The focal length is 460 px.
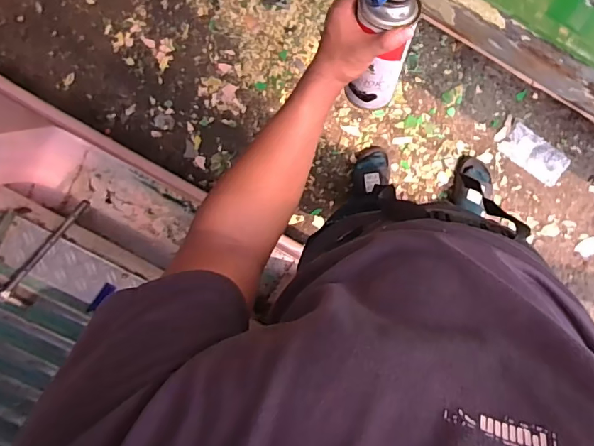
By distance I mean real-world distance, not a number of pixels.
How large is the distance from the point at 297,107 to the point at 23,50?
1.242 meters

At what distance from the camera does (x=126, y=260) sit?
39.22 inches

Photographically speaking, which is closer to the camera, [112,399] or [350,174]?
[112,399]

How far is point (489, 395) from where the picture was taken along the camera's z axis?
0.255m

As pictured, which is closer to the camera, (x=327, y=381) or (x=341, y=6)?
(x=327, y=381)

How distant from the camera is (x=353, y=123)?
4.350 feet

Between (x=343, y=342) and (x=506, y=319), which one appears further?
(x=506, y=319)

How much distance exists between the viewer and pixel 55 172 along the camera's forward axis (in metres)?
1.105

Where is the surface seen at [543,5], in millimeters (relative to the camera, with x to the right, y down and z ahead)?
(603, -529, 1002)

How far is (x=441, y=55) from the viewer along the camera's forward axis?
1.245m

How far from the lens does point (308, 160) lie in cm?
49.5

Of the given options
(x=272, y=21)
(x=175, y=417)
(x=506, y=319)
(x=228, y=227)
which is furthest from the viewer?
(x=272, y=21)

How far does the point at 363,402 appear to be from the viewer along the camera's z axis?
239 millimetres

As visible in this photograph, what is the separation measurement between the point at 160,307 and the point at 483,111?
117.3 cm

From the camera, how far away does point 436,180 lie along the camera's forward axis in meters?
1.328

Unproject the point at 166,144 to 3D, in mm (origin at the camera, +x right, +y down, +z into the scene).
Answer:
(-376, -241, 1410)

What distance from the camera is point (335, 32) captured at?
18.34 inches

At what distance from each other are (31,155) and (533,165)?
126.3 cm

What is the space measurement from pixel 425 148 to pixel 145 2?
0.904 metres

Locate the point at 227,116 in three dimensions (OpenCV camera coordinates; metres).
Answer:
(-0.199, -0.321, 1.382)

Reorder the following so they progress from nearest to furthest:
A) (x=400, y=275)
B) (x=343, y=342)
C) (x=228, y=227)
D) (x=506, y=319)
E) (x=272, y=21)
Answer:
(x=343, y=342) → (x=506, y=319) → (x=400, y=275) → (x=228, y=227) → (x=272, y=21)

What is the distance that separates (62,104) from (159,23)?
365 millimetres

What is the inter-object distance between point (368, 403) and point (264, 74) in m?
1.222
